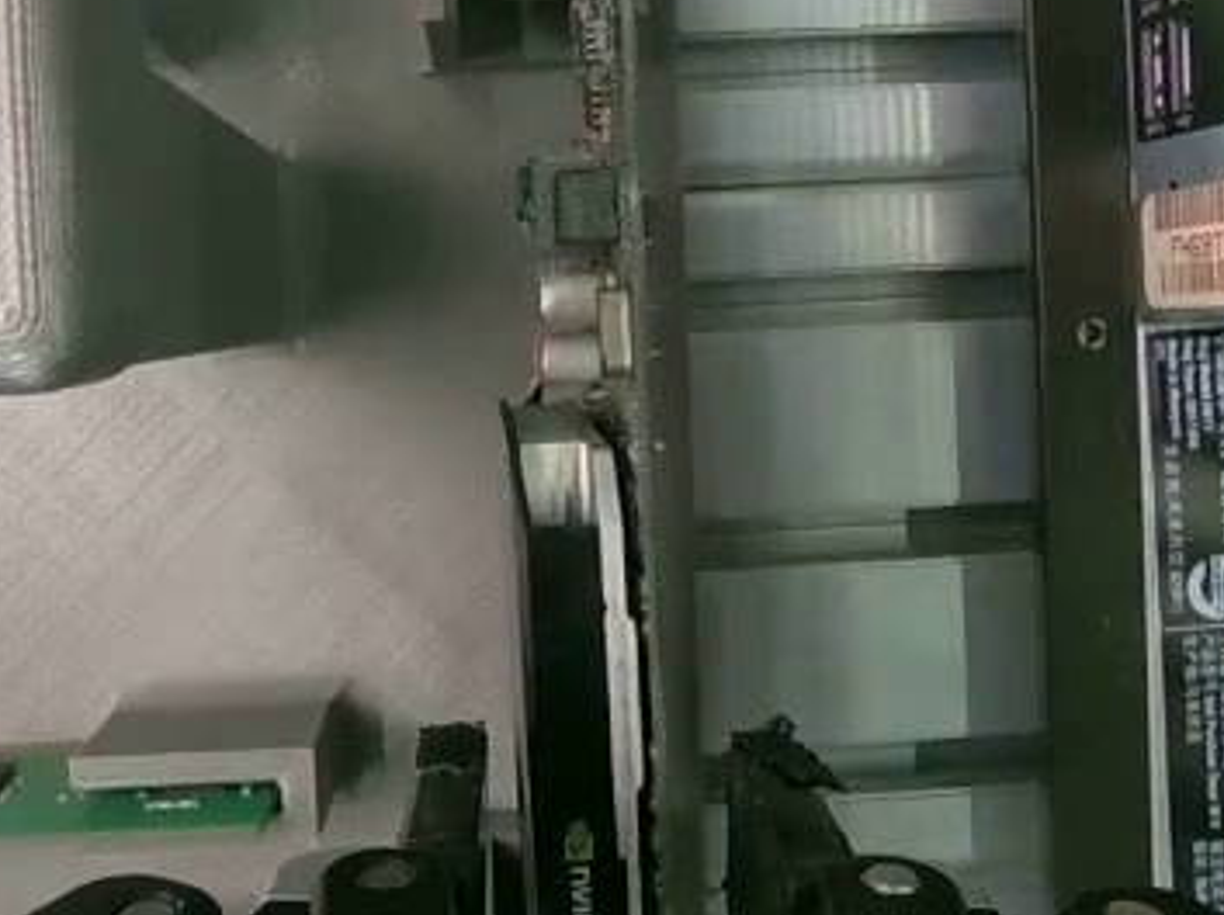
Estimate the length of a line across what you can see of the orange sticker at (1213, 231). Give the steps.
Real span ≈ 1.7 cm
Edges: (1211, 184), (1218, 305)
Apparent span = √((1218 − 1211)² + (305 − 184)²) = 121 px
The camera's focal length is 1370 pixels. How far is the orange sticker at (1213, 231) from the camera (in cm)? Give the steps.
Depth = focal length × real span / apparent span = 1370 × 1.7 / 121 = 19.2 cm
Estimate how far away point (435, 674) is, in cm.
22.2
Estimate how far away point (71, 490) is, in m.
0.218
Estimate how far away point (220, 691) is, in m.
0.220
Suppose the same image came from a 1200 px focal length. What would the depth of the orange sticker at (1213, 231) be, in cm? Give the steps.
Depth = focal length × real span / apparent span = 1200 × 1.7 / 121 = 16.9 cm
